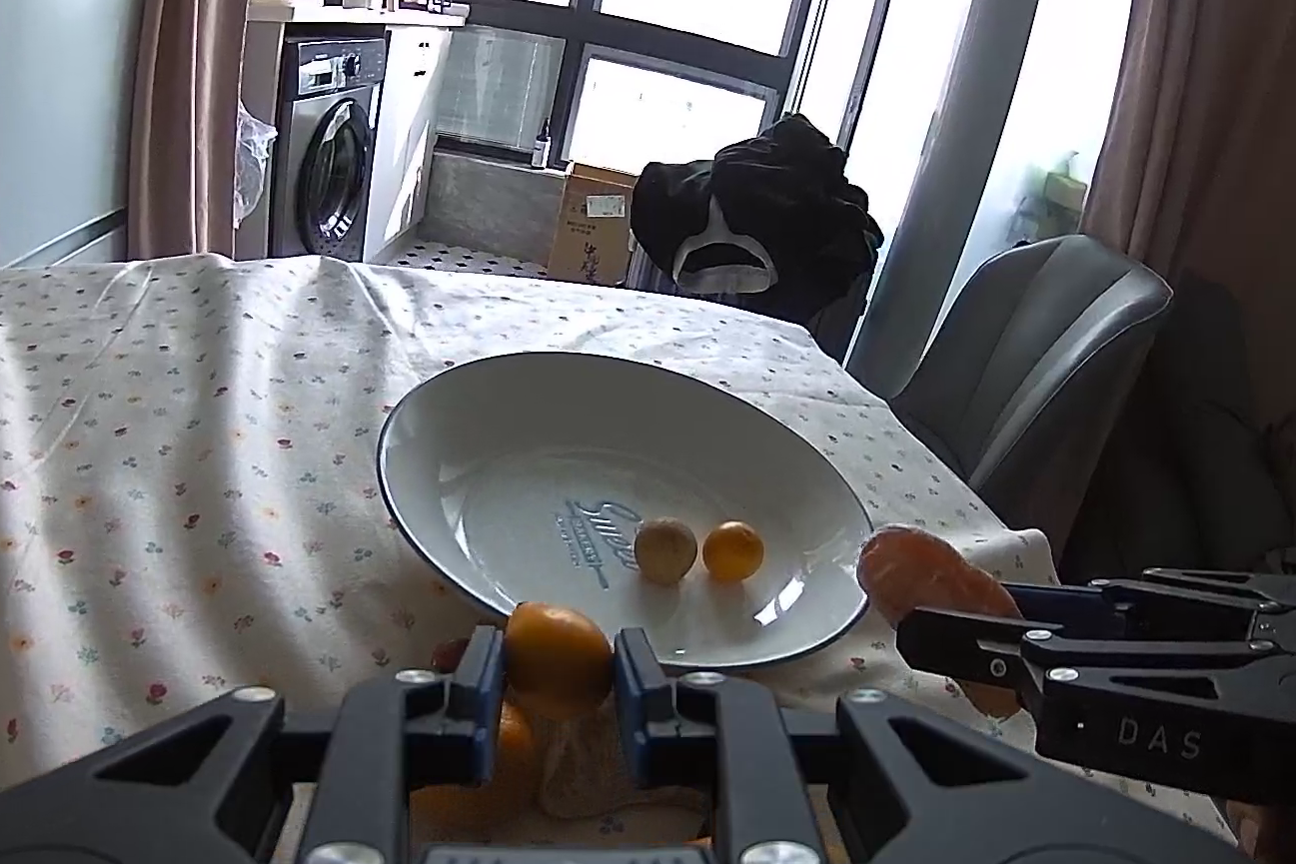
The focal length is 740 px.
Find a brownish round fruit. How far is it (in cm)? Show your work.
Pixel: (664, 549)
Endpoints: (665, 518), (665, 586)
Size in the image = 586 − 518 = 68 px
True size ≈ 2.7 cm
Distance from the camera = focal length × true size / size in the image = 740 × 2.7 / 68 = 29.4 cm
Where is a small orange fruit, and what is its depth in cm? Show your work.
Pixel: (732, 549)
Endpoints: (706, 568), (759, 536)
Size in the image = √((759 − 706)² + (568 − 536)²) = 62 px
True size ≈ 2.5 cm
Distance from the camera = focal length × true size / size in the image = 740 × 2.5 / 62 = 29.8 cm
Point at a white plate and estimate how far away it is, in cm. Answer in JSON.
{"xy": [530, 441], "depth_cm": 34.7}
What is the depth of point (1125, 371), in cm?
101.0
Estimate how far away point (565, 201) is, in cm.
246.2
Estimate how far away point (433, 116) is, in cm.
256.7
